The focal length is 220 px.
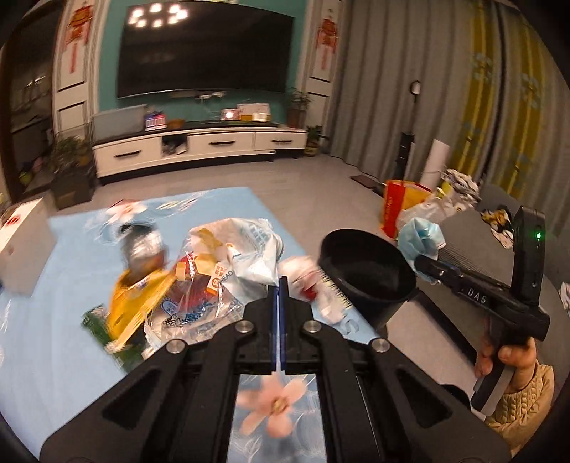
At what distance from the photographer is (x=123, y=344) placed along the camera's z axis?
18.6cm

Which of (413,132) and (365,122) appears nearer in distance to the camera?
(413,132)

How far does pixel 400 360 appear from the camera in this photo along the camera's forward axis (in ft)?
0.175

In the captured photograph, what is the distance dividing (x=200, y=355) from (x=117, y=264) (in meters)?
0.376

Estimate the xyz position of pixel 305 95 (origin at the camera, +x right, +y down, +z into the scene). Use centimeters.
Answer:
(33.8, -150.8, 212.9)

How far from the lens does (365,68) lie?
1793 mm

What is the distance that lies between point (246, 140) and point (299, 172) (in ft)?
1.878

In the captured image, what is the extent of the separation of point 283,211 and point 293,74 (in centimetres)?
167.0

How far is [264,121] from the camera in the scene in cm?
199.3

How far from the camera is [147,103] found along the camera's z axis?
1452 millimetres

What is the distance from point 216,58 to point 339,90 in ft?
4.930

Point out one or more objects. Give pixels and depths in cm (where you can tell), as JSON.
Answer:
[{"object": "white box", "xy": [21, 246]}, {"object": "mask", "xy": [420, 239], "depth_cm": 20.1}, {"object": "crumpled white wrapper", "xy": [306, 274], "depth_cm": 30.9}, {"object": "yellow packet", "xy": [135, 303], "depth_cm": 21.1}, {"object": "light blue flowered cloth", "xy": [64, 321]}, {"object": "clear bread bag", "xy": [232, 264]}]

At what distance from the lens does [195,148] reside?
5.531 ft

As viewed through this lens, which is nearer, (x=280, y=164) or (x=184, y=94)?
(x=184, y=94)

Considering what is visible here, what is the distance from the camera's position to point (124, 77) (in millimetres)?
1169

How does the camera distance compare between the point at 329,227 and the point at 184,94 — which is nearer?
the point at 329,227

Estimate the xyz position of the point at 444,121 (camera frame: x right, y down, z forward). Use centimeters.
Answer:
(144.0, -92.5, 128.7)

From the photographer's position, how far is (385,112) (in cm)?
181.6
